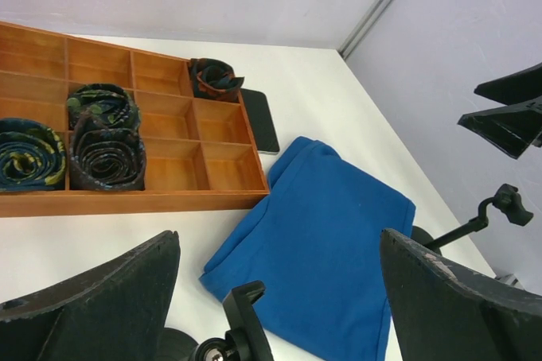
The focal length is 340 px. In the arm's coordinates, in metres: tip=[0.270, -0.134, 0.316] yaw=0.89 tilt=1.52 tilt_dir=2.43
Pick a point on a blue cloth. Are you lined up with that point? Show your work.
Blue cloth: pixel (301, 246)
Spot straight below the gripper: (152, 358)
Gap right in the image: about 0.171 m
Gap up in the image: about 0.158 m
Image right, in the arm's axes = (cos(yaw), sin(yaw)) = (cos(0.89), sin(0.89)) = (0.629, 0.777)
Image up, in the arm's axes = (-sin(yaw), cos(yaw)) = (-0.777, 0.629)
Move = gap right * image right + gap up * image up = 0.171 * (0.629, 0.777) + 0.158 * (-0.777, 0.629) = (-0.015, 0.232) m
Goal = tip + move = (0.270, -0.134) + (-0.015, 0.232) = (0.255, 0.098) m
Distance to move = sqrt((-0.015)^2 + 0.232^2) = 0.232 m
Lined up (within 0.02 m)? 0.232 >= 0.02, so no
